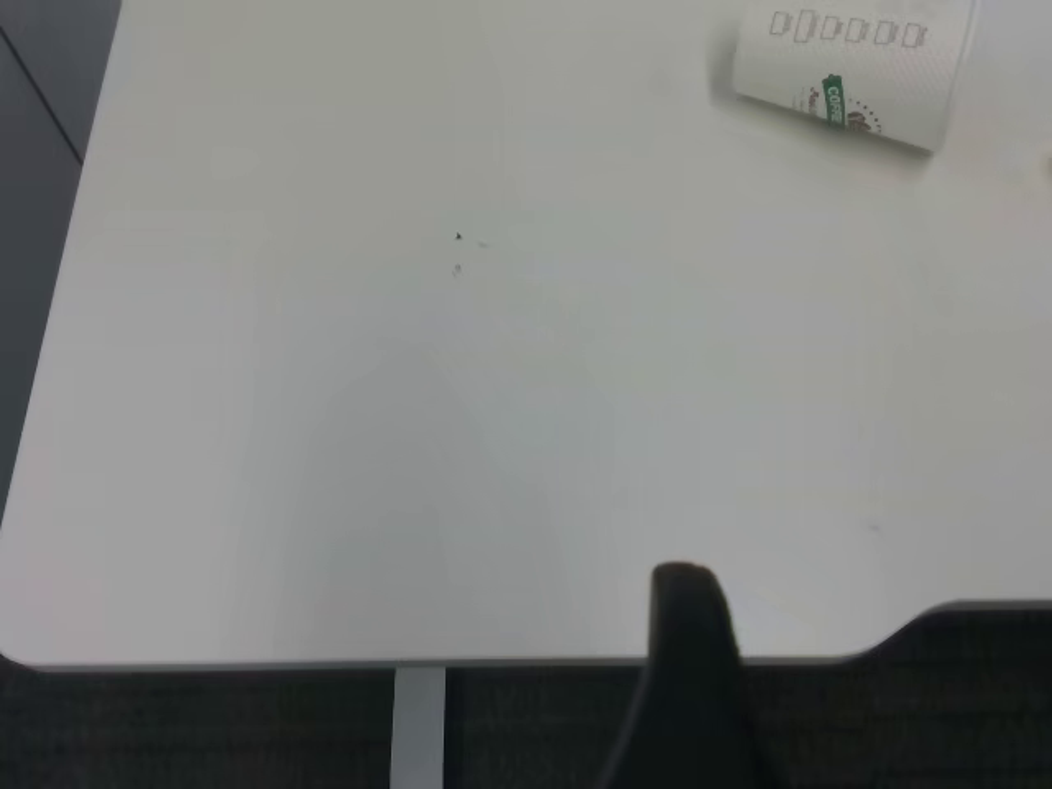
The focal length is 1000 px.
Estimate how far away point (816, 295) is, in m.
0.544
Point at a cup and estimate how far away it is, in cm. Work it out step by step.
Pixel: (872, 66)
Edges: (741, 26), (956, 76)
Size in pixels = sqrt((956 - 741)**2 + (76 - 26)**2) = 221 px
Physical size ~ 11.9 cm
Distance from the camera = focal length * physical size / size in pixels = 1000 * 11.9 / 221 = 53.8 cm
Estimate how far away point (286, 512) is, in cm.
48.9
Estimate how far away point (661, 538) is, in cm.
48.4
